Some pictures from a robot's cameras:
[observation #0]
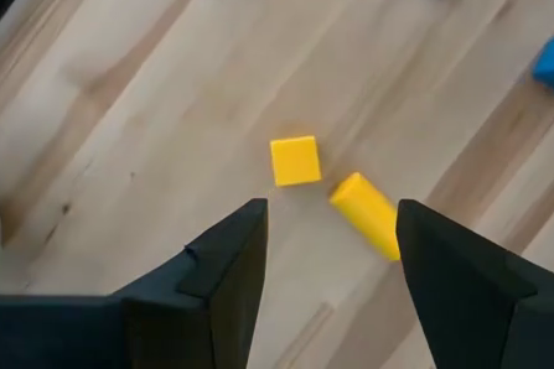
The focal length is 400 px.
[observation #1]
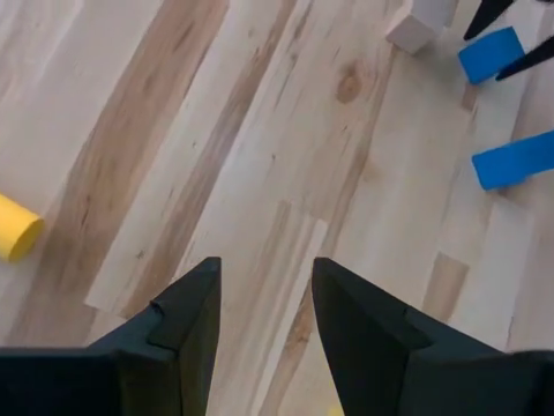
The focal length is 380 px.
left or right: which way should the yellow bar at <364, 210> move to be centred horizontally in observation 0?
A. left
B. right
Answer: A. left
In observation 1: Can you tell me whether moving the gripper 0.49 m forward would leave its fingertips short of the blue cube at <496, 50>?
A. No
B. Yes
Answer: A. No
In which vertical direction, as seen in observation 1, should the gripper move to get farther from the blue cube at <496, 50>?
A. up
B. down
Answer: B. down
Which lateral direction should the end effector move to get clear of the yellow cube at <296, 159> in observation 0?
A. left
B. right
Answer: B. right
